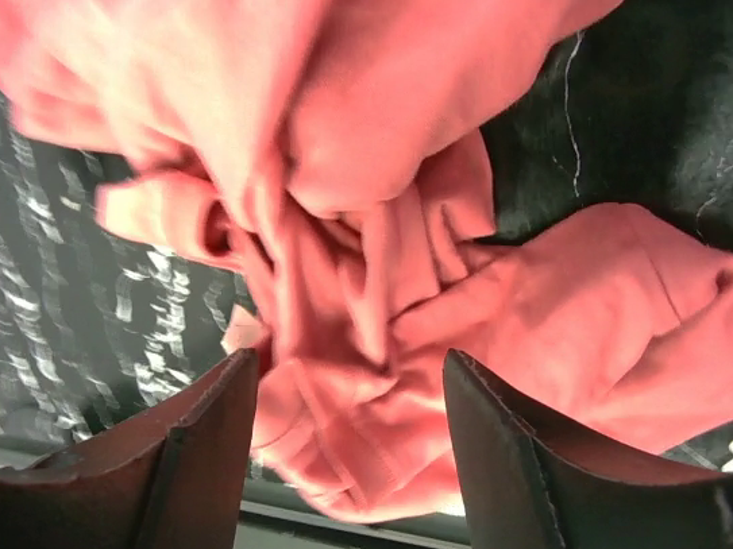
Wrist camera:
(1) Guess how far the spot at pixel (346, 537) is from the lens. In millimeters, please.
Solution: It's about 330 mm away.
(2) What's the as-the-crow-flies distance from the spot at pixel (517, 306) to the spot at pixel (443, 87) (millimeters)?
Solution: The distance is about 85 mm.
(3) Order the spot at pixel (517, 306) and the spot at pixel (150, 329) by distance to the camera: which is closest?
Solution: The spot at pixel (517, 306), it seems.
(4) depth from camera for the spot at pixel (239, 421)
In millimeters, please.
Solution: It's 124 mm away.
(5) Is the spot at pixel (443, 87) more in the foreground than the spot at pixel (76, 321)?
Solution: Yep.
